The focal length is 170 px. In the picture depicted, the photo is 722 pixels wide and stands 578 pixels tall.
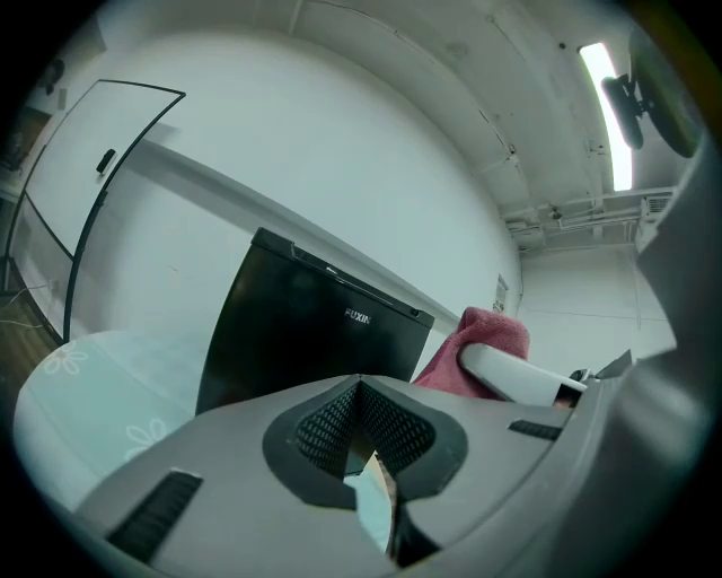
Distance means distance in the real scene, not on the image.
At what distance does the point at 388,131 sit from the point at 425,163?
0.349m

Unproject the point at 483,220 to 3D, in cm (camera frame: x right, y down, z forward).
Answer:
(121.4, -66.8, 139.5)

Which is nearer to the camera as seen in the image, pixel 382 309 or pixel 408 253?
pixel 382 309

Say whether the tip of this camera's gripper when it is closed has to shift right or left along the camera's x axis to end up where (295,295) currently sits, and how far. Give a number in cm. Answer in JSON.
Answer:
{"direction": "left", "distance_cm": 10.2}

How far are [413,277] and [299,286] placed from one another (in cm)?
83.6

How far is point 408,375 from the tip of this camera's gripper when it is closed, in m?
0.279

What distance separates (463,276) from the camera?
120.6 centimetres

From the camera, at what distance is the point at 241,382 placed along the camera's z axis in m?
0.208

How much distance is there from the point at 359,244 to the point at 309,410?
0.797m

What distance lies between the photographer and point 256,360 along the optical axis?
21.8 centimetres

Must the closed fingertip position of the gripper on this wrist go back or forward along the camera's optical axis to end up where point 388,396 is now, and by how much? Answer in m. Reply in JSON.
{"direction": "back", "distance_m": 0.034}

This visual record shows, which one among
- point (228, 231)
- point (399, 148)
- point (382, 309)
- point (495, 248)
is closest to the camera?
point (382, 309)

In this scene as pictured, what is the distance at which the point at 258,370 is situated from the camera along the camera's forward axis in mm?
218

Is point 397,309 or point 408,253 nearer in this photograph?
point 397,309

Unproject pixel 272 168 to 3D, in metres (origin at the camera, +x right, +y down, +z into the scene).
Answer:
(-0.388, -0.534, 0.618)

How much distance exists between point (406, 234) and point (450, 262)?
44.3cm

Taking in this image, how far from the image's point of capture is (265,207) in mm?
675

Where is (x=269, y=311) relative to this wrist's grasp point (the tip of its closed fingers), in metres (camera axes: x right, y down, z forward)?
(-0.137, -0.021, 0.115)

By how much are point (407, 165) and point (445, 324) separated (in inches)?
47.87

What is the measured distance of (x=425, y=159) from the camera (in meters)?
1.032

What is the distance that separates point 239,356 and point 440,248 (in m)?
1.190

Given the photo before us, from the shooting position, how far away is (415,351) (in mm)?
336

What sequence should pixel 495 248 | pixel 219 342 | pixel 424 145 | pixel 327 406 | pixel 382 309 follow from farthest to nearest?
pixel 495 248
pixel 424 145
pixel 382 309
pixel 219 342
pixel 327 406

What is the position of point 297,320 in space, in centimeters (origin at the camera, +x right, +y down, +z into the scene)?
(-9.2, 4.6, 24.0)

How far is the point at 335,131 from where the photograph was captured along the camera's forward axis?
73.2 cm

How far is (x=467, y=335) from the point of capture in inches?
4.91

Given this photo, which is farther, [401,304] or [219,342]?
[401,304]
